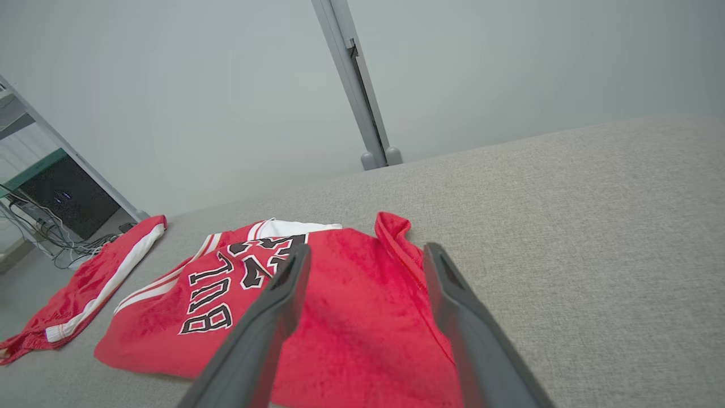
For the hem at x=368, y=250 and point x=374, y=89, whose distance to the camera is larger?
Point x=374, y=89.
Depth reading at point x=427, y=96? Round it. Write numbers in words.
Sixty-two centimetres.
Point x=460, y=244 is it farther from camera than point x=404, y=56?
No.
